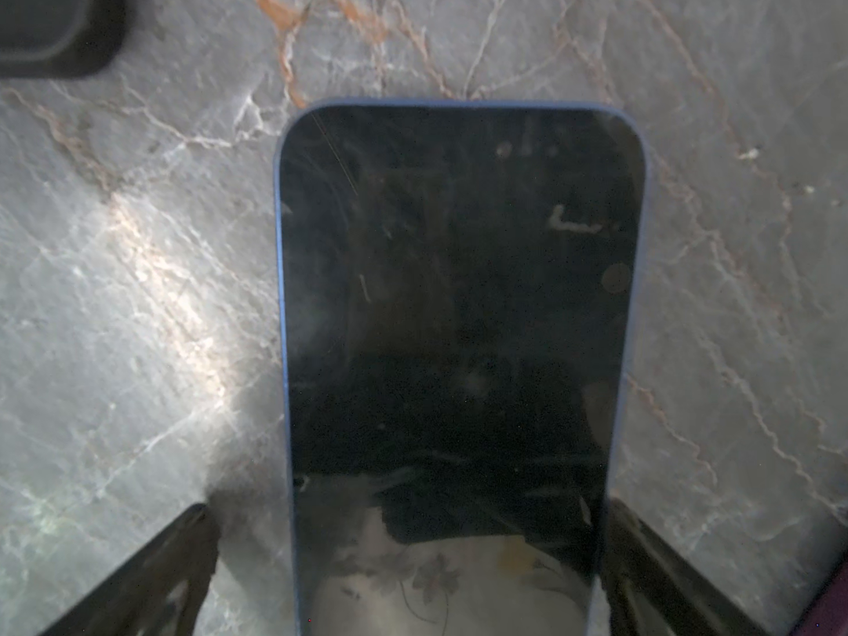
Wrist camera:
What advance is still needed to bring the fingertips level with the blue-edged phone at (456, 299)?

1.1 cm.

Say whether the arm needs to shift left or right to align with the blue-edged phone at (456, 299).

Right.

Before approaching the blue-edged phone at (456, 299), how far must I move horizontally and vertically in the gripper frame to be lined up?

1.3 cm right, 5.1 cm up.

